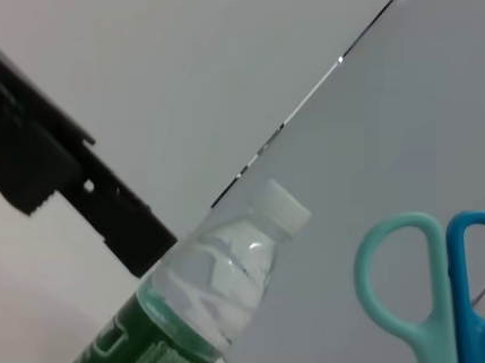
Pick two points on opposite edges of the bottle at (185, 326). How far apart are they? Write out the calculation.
Physical size ≈ 5.6 cm
Opposite edges: (140, 287), (219, 355)
Size in the image = √((219 − 140)² + (355 − 287)²) = 104 px
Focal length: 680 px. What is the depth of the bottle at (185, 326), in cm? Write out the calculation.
Depth = focal length × physical size ÷ size in the image = 680 × 5.6 ÷ 104 = 36.6 cm
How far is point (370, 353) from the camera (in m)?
0.59
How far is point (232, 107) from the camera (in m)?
0.84
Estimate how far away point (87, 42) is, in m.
0.74
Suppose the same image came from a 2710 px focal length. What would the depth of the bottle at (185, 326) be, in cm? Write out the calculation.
Depth = focal length × physical size ÷ size in the image = 2710 × 5.6 ÷ 104 = 145.9 cm
